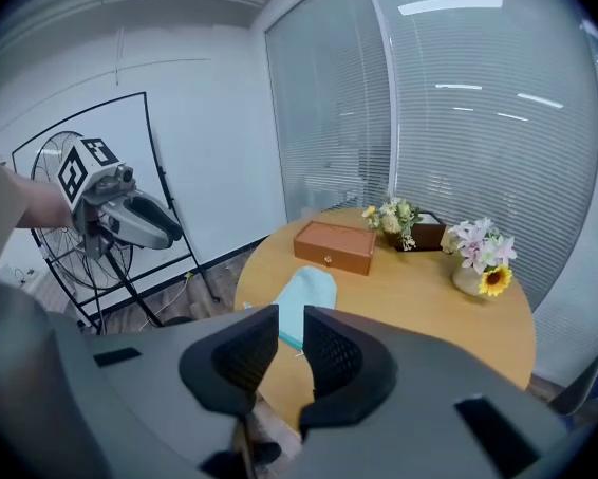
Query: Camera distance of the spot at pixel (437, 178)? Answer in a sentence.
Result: The camera's distance to the spot at pixel (437, 178) comes out to 651 millimetres.
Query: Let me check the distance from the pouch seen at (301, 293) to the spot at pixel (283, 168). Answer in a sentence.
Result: The real-world distance between the pouch seen at (301, 293) and the spot at pixel (283, 168) is approximately 1484 millimetres.
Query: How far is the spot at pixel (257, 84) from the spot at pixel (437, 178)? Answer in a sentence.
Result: The spot at pixel (257, 84) and the spot at pixel (437, 178) are 1878 millimetres apart.
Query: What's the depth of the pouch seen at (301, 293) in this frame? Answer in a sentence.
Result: In this image, the depth of the pouch seen at (301, 293) is roughly 389 millimetres.
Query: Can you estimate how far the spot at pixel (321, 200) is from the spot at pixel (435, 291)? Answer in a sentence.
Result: distance from the spot at pixel (435, 291) to the spot at pixel (321, 200) is roughly 1144 millimetres
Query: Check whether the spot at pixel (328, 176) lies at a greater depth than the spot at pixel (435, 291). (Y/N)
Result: Y.
